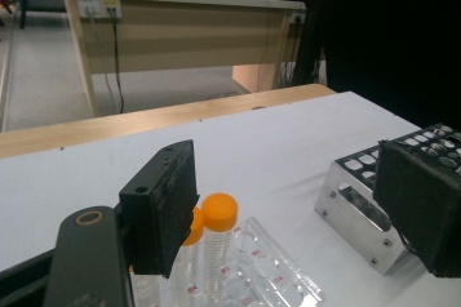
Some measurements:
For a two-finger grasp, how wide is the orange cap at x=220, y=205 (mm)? approximately 18 mm
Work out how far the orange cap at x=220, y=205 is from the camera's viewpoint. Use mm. approximately 157 mm
